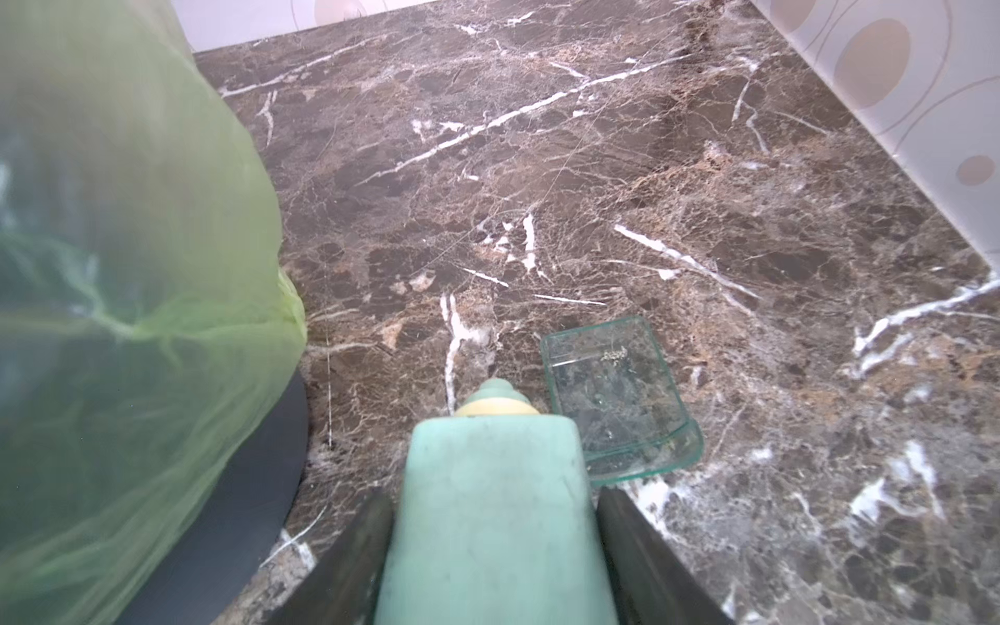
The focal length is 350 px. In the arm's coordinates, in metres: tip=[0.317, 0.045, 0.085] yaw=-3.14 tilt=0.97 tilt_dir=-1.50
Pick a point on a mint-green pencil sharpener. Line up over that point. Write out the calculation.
Mint-green pencil sharpener: at (487, 514)
Where the gripper would land: (500, 510)
Offset right in the picture ≈ -0.001 m
Offset up in the picture ≈ -0.001 m
Picture right, in the arm's axes = (cos(yaw), sin(yaw)) = (cos(-3.14), sin(-3.14)) = (-1.000, -0.002)
Picture up, in the arm's axes = (-sin(yaw), cos(yaw)) = (0.002, -1.000)
Move = offset right * picture right + offset up * picture up = -0.001 * (-1.000, -0.002) + (-0.001) * (0.002, -1.000) = (0.001, 0.001) m
Goal = tip + move = (0.317, 0.045) + (0.001, 0.001) = (0.318, 0.046) m
Distance to move = sqrt(0.001^2 + 0.001^2) = 0.001 m
Lined up already (within 0.02 m)? 0.001 < 0.02, so yes
